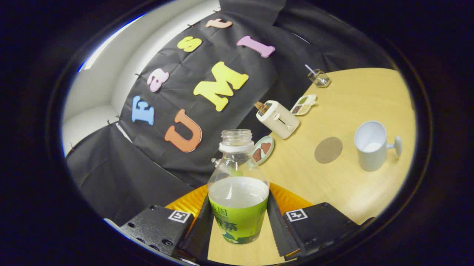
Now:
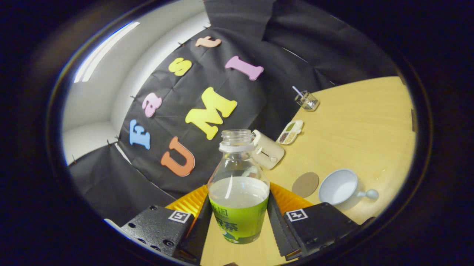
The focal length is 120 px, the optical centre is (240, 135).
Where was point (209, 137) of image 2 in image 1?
[218, 109]
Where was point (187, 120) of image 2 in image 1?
[195, 92]
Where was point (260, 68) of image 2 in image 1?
[272, 48]
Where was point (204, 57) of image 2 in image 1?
[214, 36]
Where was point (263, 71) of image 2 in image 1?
[275, 51]
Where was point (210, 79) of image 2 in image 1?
[221, 55]
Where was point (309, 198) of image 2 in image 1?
[335, 160]
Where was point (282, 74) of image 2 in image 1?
[293, 54]
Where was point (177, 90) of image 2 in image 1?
[186, 64]
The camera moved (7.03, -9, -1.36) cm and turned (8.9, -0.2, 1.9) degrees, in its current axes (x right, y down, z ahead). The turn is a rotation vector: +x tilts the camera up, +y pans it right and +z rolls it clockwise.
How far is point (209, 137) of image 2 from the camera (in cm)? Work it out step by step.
In image 1: (218, 109)
Lens distortion: small
Without the rotation = (218, 109) rotated by (-8.9, 0.2, -1.9) degrees = (218, 129)
Parallax in x = 218 - 209 = 9 px, too small to triangulate
Depth by eye ≈ 82.6 cm
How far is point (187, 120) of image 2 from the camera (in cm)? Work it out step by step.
In image 1: (195, 92)
Lens distortion: too large to triangulate
Depth by eye ≈ 83.4 cm
